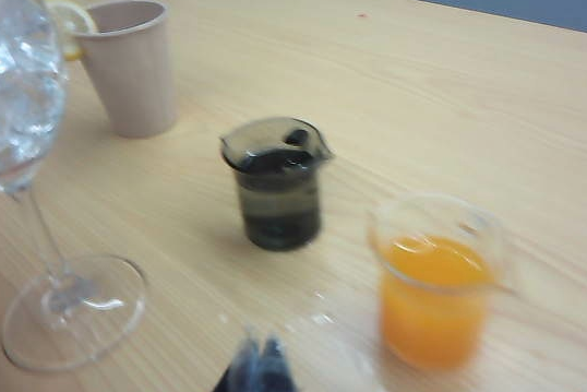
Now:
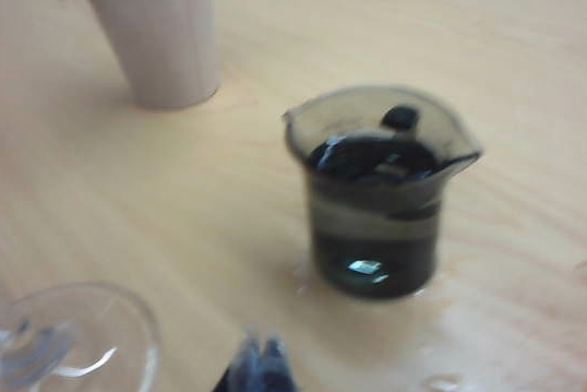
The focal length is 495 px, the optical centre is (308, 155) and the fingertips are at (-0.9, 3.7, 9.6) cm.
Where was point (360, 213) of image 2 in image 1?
[270, 197]
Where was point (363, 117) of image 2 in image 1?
[272, 137]
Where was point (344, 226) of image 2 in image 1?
[261, 207]
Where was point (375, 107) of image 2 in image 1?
[280, 131]
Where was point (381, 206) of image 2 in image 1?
[281, 191]
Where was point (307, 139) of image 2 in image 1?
[236, 153]
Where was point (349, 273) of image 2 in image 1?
[266, 236]
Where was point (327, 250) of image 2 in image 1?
[252, 224]
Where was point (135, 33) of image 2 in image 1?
[117, 84]
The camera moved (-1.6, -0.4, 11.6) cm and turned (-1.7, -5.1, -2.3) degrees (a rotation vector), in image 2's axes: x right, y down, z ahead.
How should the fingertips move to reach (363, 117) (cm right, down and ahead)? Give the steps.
In image 1: (272, 137)
Lens distortion: small
Corrected for the turn = (272, 137) rotated by (1.7, 5.1, 2.3) degrees = (317, 122)
Disparity in x = 317 − 363 = -46 px
Pixels from centre = 317 − 308 = 9 px
Depth = (focal length × move right − pixels from centre × move ahead) / disparity = (495 × (-1.6) − 9 × 11.6) / (-46) = (-792 − 104.4) / (-46) = -896.4 / (-46) = 19.5 cm
Right of the camera = (x − centre x) × depth / focal length = (363 − 308) × 19.5 / 495 = 2.2 cm
Down from the camera = (y − centre y) × depth / focal length = (117 − 155) × 19.5 / 495 = -1.5 cm
From the fingertips = (right, down, depth) − fingertips = (2.2, -1.5, 19.5) − (-0.9, 3.7, 9.6) = (3.1, -5.2, 9.9) cm
Between the fingers? no
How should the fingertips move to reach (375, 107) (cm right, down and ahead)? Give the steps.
In image 1: (280, 131)
Lens distortion: small
Corrected for the turn = (280, 131) rotated by (1.7, 5.1, 2.3) degrees = (325, 116)
Disparity in x = 325 − 375 = -50 px
Pixels from centre = 325 − 308 = 17 px
Depth = (focal length × move right − pixels from centre × move ahead) / disparity = (495 × (-1.6) − 17 × 11.6) / (-50) = (-792 − 197.2) / (-50) = -989.2 / (-50) = 19.8 cm
Right of the camera = (x − centre x) × depth / focal length = (375 − 308) × 19.8 / 495 = 2.7 cm
Down from the camera = (y − centre y) × depth / focal length = (107 − 155) × 19.8 / 495 = -1.9 cm
From the fingertips = (right, down, depth) − fingertips = (2.7, -1.9, 19.8) − (-0.9, 3.7, 9.6) = (3.6, -5.6, 10.2) cm
Between the fingers? no
